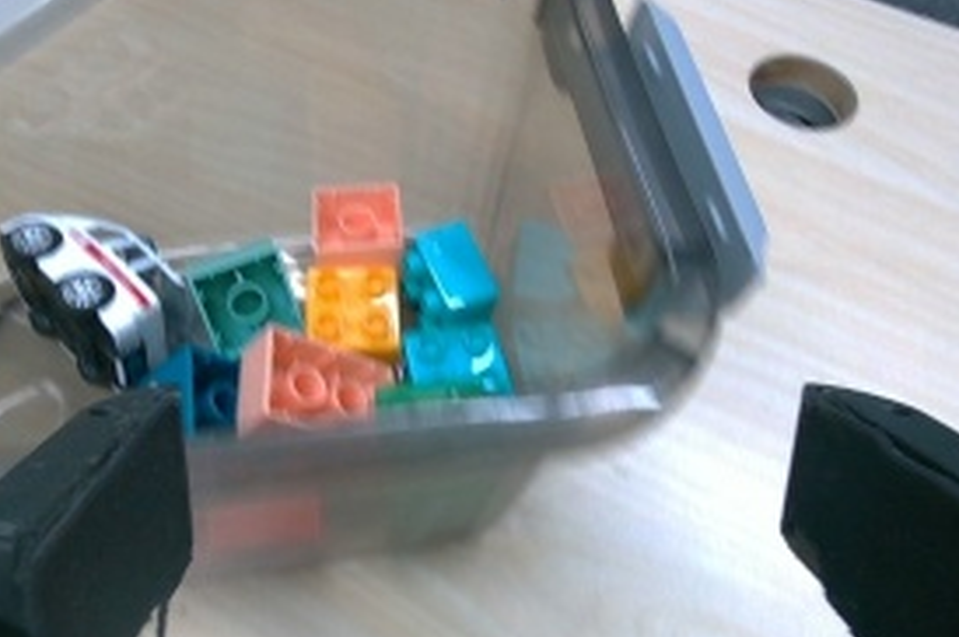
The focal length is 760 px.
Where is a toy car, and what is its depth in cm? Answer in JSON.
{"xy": [99, 292], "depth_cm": 23.6}
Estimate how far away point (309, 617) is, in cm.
23.5
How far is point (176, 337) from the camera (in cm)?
25.5
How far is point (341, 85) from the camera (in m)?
0.342
